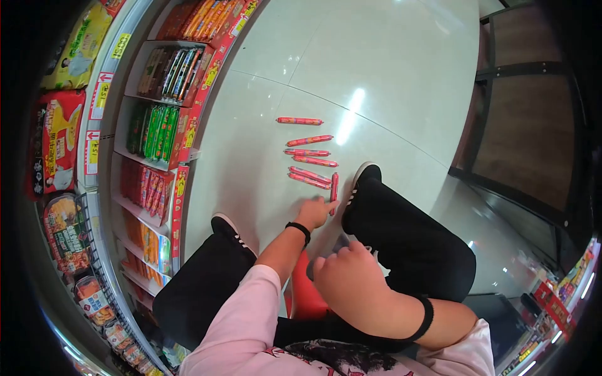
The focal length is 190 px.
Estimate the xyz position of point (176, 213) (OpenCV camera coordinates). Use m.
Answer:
(-0.503, 0.071, 0.580)

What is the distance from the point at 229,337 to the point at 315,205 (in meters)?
0.485

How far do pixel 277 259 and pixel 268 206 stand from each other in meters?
0.391

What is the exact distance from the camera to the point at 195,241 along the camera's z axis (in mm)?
766

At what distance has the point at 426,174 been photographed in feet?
2.527

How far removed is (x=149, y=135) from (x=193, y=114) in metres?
0.163

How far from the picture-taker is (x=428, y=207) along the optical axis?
86.2 cm

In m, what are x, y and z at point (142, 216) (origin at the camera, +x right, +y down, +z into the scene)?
(-0.613, 0.079, 0.489)

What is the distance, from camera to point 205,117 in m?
0.647

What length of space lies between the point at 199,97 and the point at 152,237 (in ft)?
1.760

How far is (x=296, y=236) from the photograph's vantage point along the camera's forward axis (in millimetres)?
479

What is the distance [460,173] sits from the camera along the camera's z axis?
0.739m

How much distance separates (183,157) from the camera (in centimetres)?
52.0

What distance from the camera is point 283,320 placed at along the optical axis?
1.820ft

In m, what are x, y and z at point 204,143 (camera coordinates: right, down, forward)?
(-0.444, -0.212, 0.684)

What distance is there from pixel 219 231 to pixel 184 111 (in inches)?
19.22

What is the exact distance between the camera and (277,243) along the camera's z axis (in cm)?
43.9
